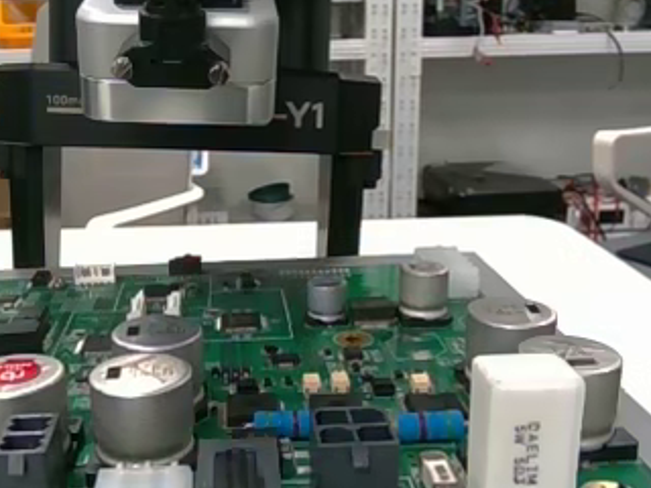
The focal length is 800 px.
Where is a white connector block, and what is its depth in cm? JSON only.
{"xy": [523, 444], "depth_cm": 11.9}
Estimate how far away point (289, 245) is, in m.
0.744
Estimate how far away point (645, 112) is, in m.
2.702
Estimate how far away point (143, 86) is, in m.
0.158
